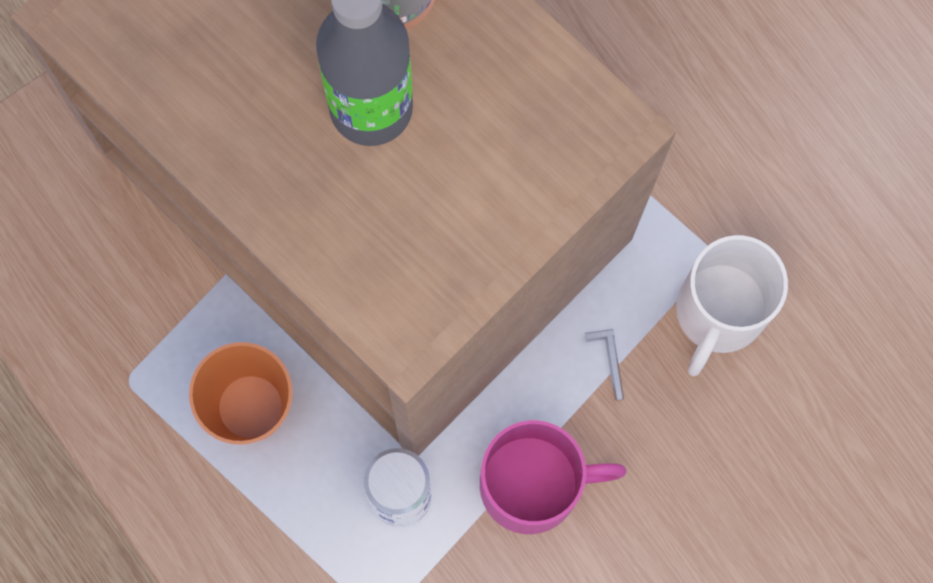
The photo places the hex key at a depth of 1.74m.
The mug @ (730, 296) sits 1.76m from the camera.
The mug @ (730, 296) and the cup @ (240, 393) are 0.44m apart.
